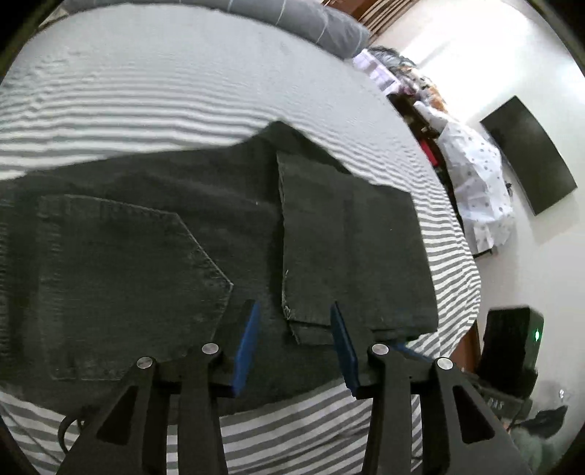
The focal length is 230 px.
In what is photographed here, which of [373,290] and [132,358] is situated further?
[373,290]

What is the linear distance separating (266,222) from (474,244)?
1430 mm

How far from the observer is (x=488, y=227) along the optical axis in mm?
995

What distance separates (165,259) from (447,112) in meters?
2.116

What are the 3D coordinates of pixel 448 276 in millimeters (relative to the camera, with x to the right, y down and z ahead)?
(308, 60, 375)

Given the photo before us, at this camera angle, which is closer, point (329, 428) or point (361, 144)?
point (329, 428)

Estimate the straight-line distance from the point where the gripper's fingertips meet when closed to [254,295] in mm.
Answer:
45

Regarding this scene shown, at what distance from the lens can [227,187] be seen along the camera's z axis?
7.30 inches

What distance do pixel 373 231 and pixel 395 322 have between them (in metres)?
0.108

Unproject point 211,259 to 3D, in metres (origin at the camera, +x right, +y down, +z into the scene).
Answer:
(-0.060, 0.010, 0.157)

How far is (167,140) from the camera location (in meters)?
0.170

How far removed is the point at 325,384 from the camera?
162 mm

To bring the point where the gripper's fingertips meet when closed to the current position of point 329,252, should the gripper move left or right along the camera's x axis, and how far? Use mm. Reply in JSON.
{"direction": "right", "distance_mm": 33}

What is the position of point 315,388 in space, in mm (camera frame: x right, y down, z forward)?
(17, 114, 156)

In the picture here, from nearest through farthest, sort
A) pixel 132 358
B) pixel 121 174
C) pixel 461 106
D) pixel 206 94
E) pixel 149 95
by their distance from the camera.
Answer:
1. pixel 132 358
2. pixel 121 174
3. pixel 149 95
4. pixel 206 94
5. pixel 461 106

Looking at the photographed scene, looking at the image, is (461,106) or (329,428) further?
(461,106)

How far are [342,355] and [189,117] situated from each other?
0.817ft

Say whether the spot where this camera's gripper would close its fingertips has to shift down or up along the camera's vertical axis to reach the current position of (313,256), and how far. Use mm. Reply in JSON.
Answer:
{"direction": "up", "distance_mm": 26}

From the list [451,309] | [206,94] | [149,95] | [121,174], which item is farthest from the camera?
[451,309]

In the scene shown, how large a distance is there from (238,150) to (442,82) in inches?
101.33

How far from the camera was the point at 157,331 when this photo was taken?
11.9cm

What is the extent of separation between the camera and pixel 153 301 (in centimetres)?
12.5

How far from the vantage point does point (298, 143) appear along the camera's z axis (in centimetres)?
24.5

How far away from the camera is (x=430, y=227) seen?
401 millimetres

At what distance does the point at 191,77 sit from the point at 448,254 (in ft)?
1.882

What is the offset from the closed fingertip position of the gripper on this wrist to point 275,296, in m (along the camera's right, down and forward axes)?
(-0.014, 0.004, 0.042)

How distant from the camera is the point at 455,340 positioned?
12.41 inches
